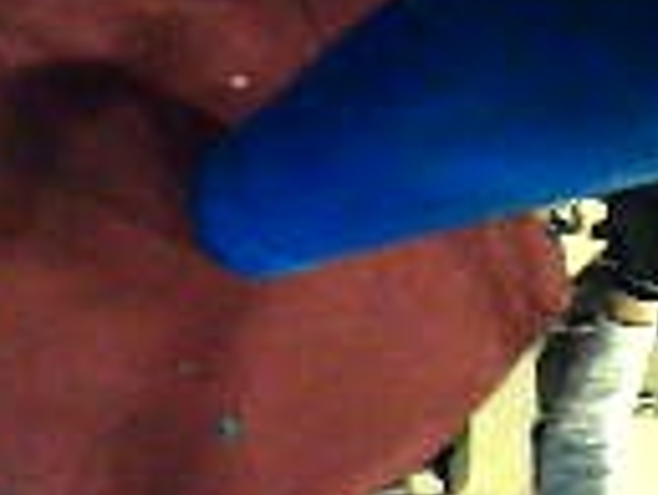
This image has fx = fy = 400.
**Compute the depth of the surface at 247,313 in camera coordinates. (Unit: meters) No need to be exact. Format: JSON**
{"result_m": 0.26}

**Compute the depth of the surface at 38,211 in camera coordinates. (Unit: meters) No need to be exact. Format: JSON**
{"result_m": 0.18}

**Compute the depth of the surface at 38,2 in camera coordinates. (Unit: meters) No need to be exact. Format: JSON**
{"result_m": 0.20}

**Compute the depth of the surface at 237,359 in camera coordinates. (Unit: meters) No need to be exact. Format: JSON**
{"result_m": 0.25}

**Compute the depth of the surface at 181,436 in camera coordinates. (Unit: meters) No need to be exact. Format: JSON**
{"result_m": 0.21}

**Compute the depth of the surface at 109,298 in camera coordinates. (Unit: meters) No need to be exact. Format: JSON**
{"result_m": 0.20}

